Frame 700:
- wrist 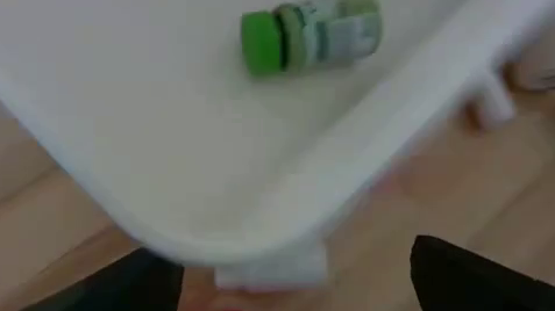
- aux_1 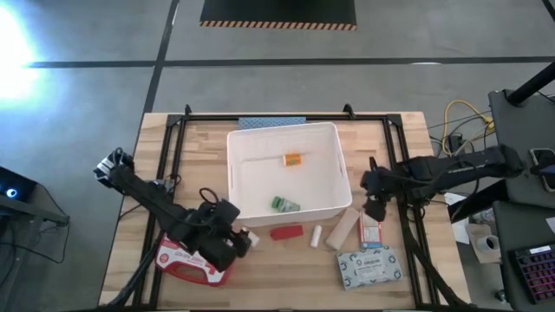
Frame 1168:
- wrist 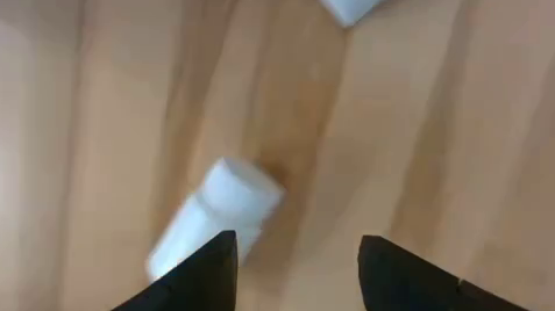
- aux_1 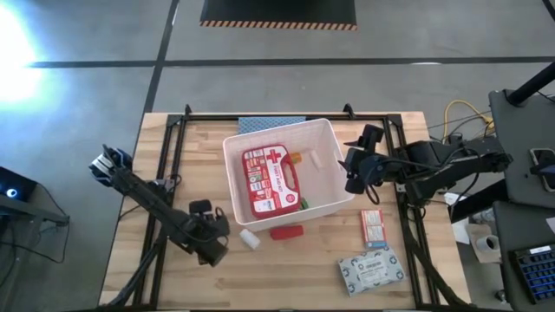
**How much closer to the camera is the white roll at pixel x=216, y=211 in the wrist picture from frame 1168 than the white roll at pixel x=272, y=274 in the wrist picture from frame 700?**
80 mm

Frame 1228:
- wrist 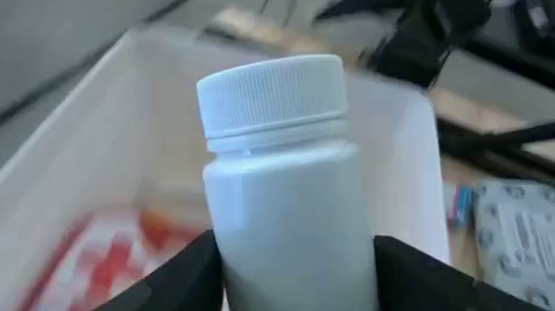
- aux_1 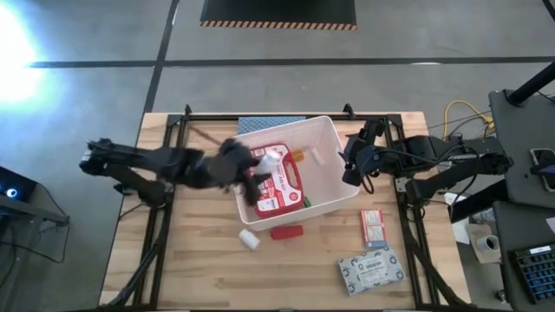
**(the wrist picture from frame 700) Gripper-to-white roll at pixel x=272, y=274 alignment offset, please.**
5 mm left; 90 mm down

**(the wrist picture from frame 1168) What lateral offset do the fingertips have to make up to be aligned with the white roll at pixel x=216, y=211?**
32 mm left

